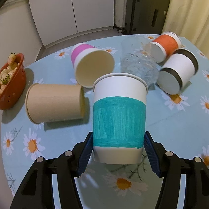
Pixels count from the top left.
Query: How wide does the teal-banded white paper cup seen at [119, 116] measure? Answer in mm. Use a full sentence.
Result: Side to side, the width of the teal-banded white paper cup seen at [119, 116] is about 56mm.
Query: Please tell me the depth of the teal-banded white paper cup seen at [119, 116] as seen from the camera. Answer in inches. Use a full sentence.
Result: The distance between the lens and the teal-banded white paper cup seen at [119, 116] is 3.7in.
